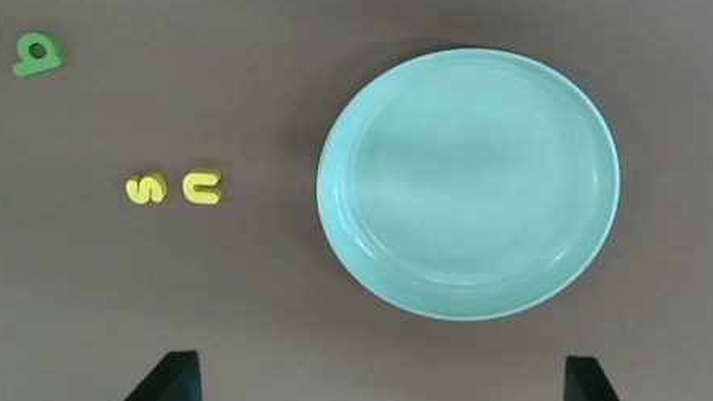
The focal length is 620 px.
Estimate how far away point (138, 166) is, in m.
0.429
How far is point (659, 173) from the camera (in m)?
0.427
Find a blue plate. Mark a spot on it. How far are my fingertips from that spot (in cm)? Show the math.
Where the fingertips would meet: pixel (388, 371), depth ≈ 16.4 cm
Blue plate: pixel (469, 171), depth ≈ 42.5 cm
Ahead = object depth - fingertip depth = 42.5 - 16.4 = 26.1 cm
Right of the fingertips ≈ 3.8 cm
Down from the fingertips ≈ -4.2 cm
Straight-line distance = √(ahead² + right² + down²) = √(26.1² + 3.8² + (-4.2)²) = 26.7 cm
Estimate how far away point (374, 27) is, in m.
0.392
